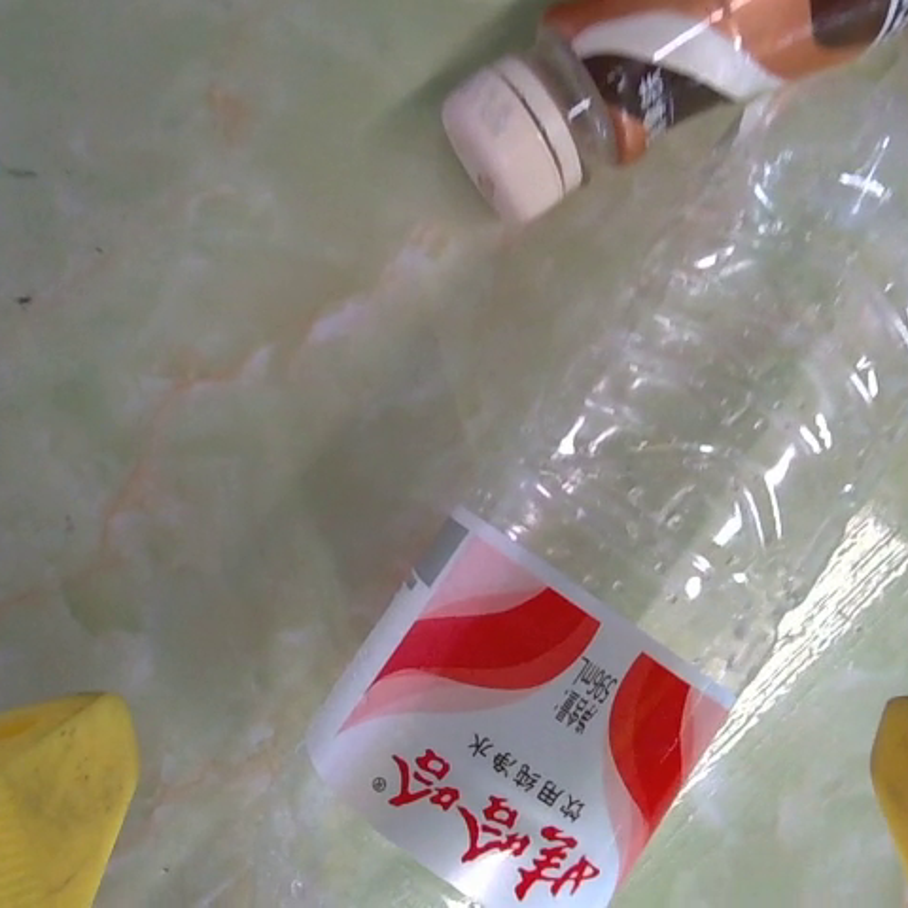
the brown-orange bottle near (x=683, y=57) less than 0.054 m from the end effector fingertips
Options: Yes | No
No
